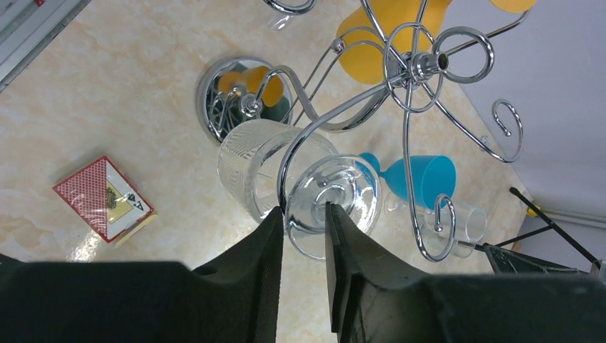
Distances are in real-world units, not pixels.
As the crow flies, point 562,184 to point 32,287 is 107.4 centimeters.
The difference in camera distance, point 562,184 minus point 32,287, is 79.6 centimeters.
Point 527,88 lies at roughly 63.5 centimeters from the camera.
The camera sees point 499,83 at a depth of 66.3 centimeters.
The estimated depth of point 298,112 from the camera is 51.8 centimeters.
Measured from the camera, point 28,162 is 34.9 centimeters away.
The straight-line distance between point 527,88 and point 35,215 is 85.4 centimeters.
